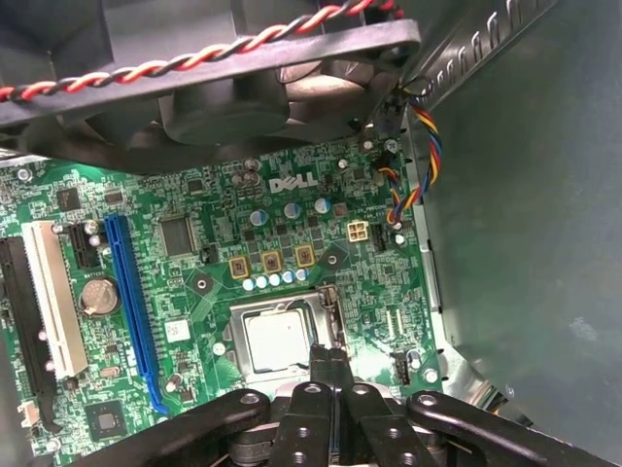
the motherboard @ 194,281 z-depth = 22 centimetres
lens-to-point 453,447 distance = 10 centimetres
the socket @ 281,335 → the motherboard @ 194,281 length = 6 centimetres
